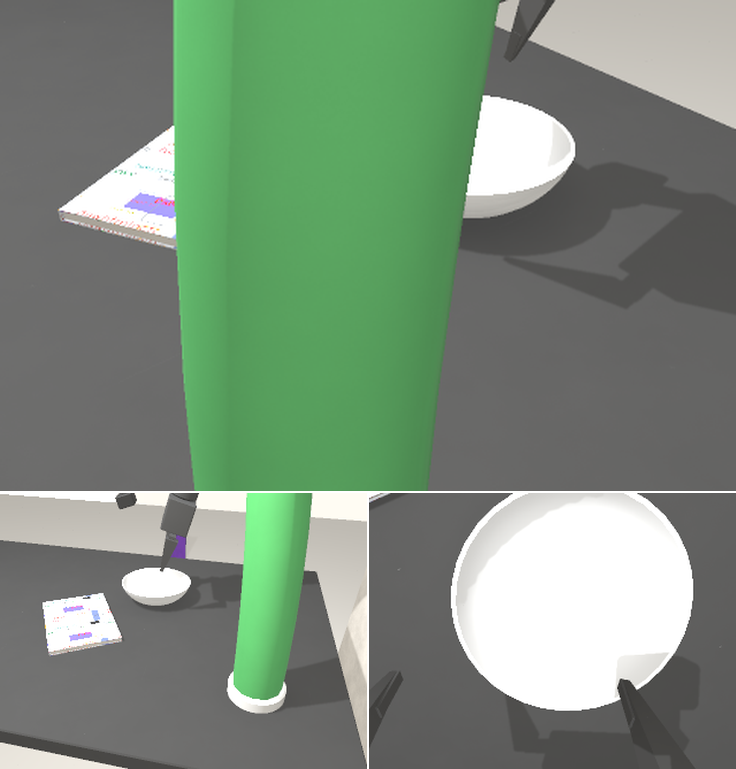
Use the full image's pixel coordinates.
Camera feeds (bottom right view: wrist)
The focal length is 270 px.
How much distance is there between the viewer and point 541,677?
215 millimetres

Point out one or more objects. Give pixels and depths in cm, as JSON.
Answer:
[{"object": "bowl", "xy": [571, 593], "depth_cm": 21.1}]

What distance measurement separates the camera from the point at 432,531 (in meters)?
0.192

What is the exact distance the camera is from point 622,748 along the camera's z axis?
0.894ft

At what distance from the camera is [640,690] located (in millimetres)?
250

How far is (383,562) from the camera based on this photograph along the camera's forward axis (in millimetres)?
199
